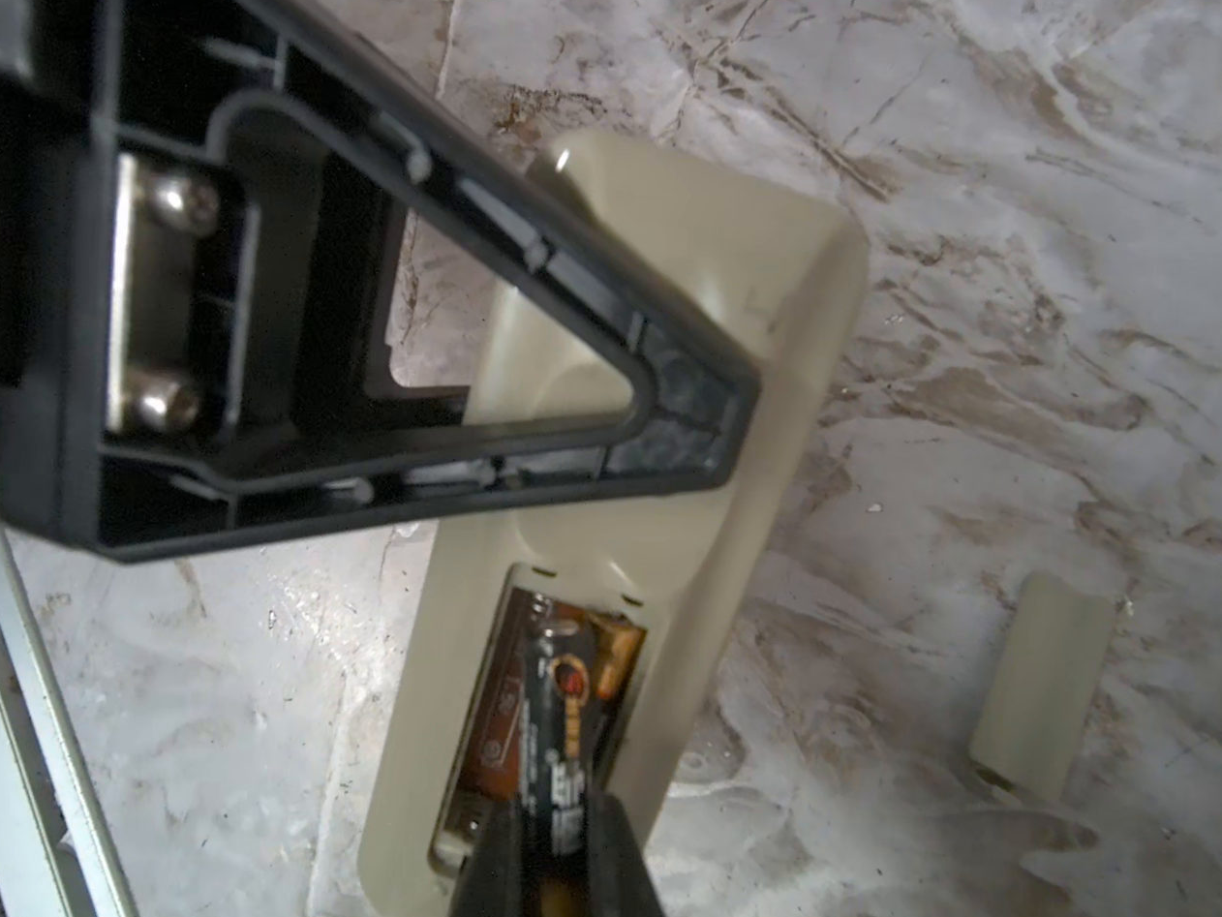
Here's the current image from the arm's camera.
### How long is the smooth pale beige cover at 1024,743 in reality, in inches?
roughly 2.1 in

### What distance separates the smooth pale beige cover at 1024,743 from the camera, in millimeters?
roughly 176 mm

